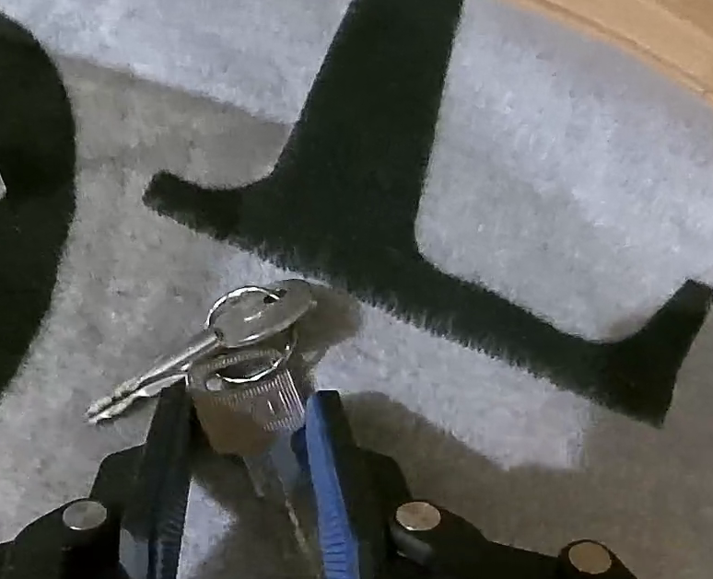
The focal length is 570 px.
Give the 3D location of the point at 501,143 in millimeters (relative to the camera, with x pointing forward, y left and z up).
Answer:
(178, -49, 47)

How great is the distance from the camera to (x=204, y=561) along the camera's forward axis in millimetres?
109

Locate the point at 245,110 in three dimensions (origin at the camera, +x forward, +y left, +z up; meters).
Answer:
(0.162, 0.032, 0.054)

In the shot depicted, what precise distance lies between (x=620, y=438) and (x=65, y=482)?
0.142m

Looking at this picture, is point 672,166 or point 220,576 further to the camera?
point 672,166

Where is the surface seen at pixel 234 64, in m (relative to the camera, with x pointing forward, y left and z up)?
(0.168, 0.037, 0.072)

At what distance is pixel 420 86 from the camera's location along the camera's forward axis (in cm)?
18.0

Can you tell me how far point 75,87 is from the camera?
153 millimetres

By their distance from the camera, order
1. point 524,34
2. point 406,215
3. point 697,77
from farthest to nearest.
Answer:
point 697,77, point 524,34, point 406,215

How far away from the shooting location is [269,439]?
121 mm

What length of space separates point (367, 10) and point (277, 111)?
6.2cm

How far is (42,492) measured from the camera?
10.5 cm

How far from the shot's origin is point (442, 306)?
14.9 cm

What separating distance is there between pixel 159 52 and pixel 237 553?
0.150m

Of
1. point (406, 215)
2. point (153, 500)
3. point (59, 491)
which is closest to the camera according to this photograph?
point (153, 500)

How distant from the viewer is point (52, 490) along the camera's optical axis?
106 mm

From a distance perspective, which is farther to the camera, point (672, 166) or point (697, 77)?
point (697, 77)

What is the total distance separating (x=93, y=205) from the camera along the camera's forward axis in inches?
5.43

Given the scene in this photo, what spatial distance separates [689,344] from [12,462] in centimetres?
19.3

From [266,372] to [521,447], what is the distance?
6.7 centimetres

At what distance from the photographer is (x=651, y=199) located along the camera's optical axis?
0.174 m

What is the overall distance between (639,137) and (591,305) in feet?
0.221

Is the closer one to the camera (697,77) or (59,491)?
(59,491)
